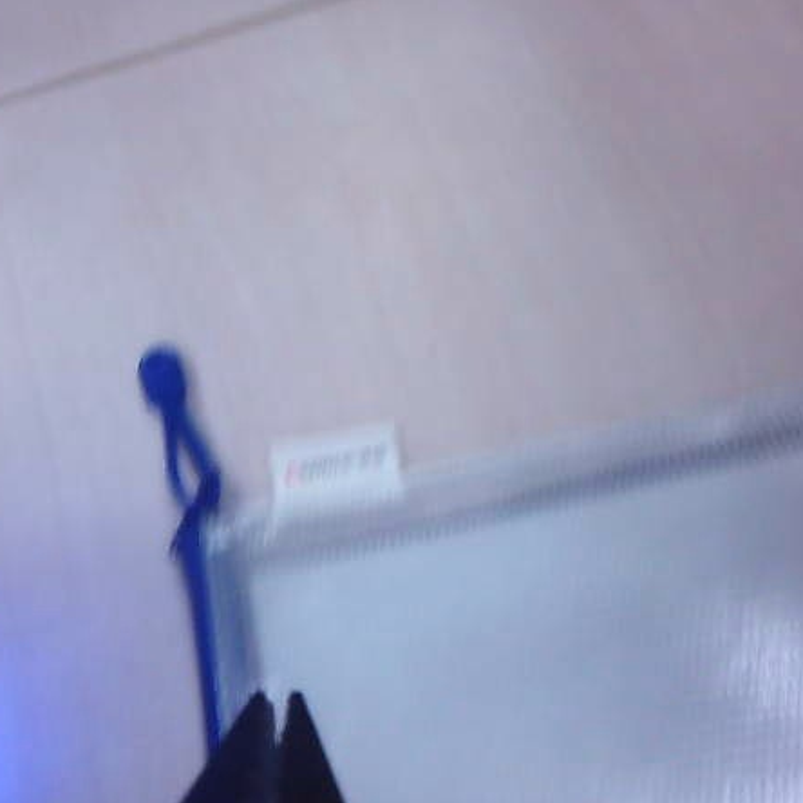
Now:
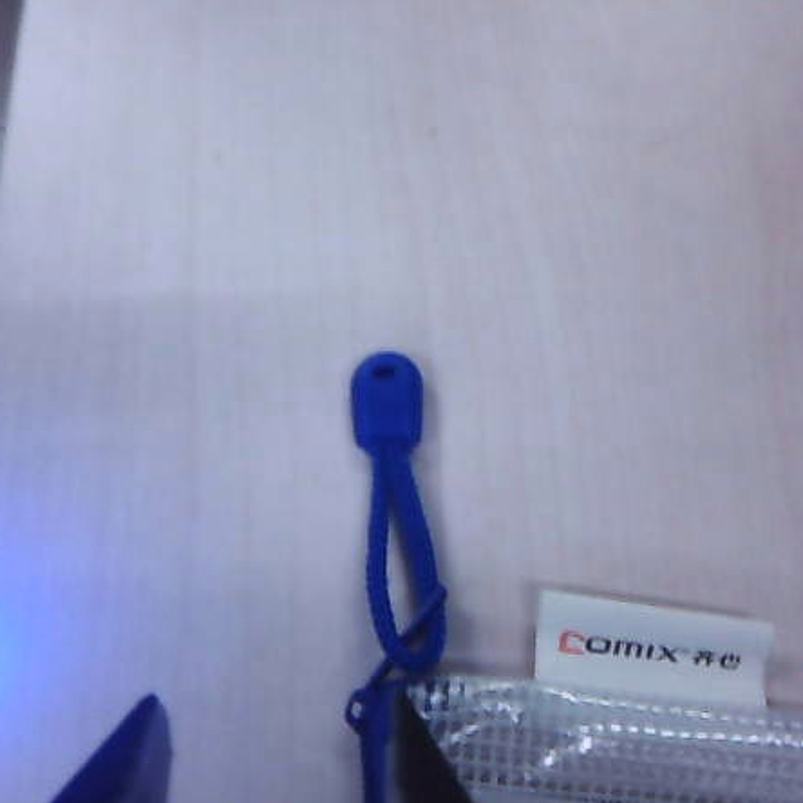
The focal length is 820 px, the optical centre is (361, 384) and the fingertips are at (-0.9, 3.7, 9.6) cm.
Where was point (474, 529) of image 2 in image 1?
[229, 429]
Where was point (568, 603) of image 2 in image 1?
[287, 450]
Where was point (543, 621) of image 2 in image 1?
[276, 465]
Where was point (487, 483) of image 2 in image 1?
[230, 401]
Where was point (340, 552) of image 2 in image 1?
[150, 472]
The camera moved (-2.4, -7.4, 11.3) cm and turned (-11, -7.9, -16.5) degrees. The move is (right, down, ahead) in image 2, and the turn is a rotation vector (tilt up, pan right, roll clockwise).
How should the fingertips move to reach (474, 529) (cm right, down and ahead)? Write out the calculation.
Match in image 1: (229, 429)
Lens distortion: small
With the camera's turn undone = (229, 429) rotated by (11, 7.9, 16.5) degrees = (356, 250)
Shift in y = 250 − 529 = -279 px
Pixels from centre = 250 − 384 = -134 px
Depth = (focal length × move down − pixels from centre × move ahead) ÷ shift = (820 × (-7.4) − (-134) × 11.3) ÷ (-279) = (-6068 − (-1514.2)) ÷ (-279) = -4553.8 ÷ (-279) = 16.3 cm
Right of the camera = (x − centre x) × depth ÷ focal length = (474 − 361) × 16.3 ÷ 820 = 2.2 cm
Down from the camera = (y − centre y) × depth ÷ focal length = (529 − 384) × 16.3 ÷ 820 = 2.9 cm
Offset = (right, down, depth) − fingertips = (2.2, 2.9, 16.3) − (-0.9, 3.7, 9.6) = (3.1, -0.8, 6.7) cm
Is that point where the fingertips would close? no
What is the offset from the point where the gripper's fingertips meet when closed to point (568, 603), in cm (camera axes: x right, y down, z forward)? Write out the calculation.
Match in image 1: (287, 450)
Lens distortion: small
With the camera's turn undone = (287, 450) rotated by (11, 7.9, 16.5) degrees = (406, 286)
Shift in y = 286 − 603 = -317 px
Pixels from centre = 286 − 384 = -98 px
Depth = (focal length × move down − pixels from centre × move ahead) ÷ shift = (820 × (-7.4) − (-98) × 11.3) ÷ (-317) = (-6068 − (-1107.4)) ÷ (-317) = -4960.6 ÷ (-317) = 15.6 cm
Right of the camera = (x − centre x) × depth ÷ focal length = (568 − 361) × 15.6 ÷ 820 = 3.9 cm
Down from the camera = (y − centre y) × depth ÷ focal length = (603 − 384) × 15.6 ÷ 820 = 4.2 cm
Offset = (right, down, depth) − fingertips = (3.9, 4.2, 15.6) − (-0.9, 3.7, 9.6) = (4.8, 0.5, 6.0) cm
Is that point where the fingertips would close? no
